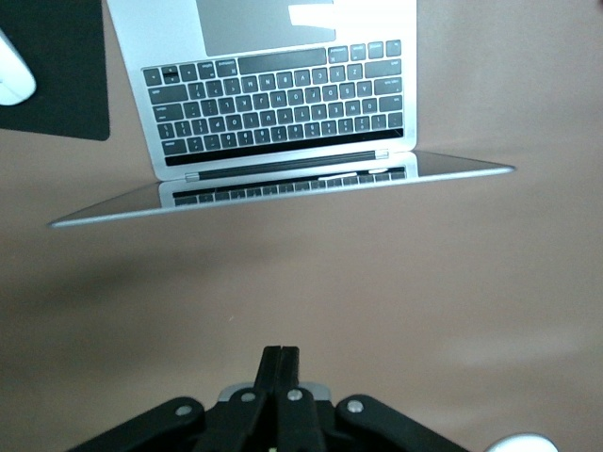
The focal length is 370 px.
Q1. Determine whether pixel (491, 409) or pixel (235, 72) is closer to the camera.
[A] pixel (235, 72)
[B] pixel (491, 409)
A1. A

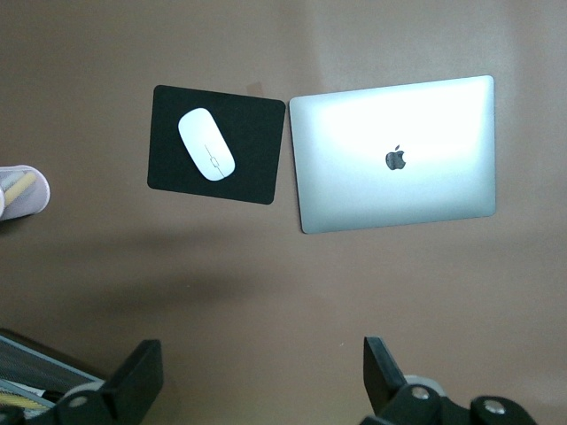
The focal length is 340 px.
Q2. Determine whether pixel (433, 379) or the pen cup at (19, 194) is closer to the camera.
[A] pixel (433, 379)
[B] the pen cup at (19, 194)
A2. B

